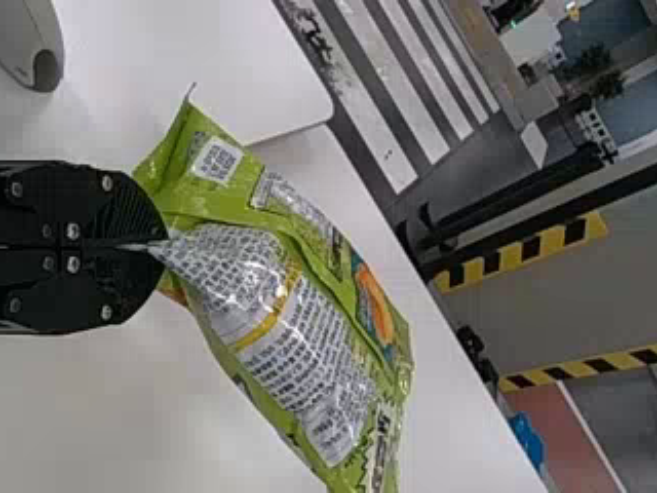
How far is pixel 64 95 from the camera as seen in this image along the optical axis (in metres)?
0.29

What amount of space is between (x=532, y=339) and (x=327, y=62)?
179.2cm

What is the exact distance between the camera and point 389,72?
314.1 centimetres

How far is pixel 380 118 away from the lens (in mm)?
2710

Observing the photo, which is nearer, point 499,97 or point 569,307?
point 569,307

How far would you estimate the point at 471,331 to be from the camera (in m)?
2.33

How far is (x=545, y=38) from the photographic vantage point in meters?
7.61

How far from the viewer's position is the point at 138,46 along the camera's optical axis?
1.181ft

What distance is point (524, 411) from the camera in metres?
2.54

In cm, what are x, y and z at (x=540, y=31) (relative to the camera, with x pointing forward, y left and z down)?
(756.8, -351.8, -356.9)

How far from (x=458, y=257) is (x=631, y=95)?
12979 mm

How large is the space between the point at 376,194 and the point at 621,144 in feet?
41.04

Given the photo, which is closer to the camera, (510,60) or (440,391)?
(440,391)

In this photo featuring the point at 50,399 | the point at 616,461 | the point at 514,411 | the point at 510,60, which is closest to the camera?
the point at 50,399

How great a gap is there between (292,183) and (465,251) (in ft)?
3.41

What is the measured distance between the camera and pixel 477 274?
2.25m

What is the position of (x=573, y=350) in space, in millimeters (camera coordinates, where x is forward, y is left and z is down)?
(2150, -1144, 486)

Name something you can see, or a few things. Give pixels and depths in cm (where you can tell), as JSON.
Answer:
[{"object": "white table", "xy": [105, 409], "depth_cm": 28.4}, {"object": "green snack bag", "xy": [290, 317]}]
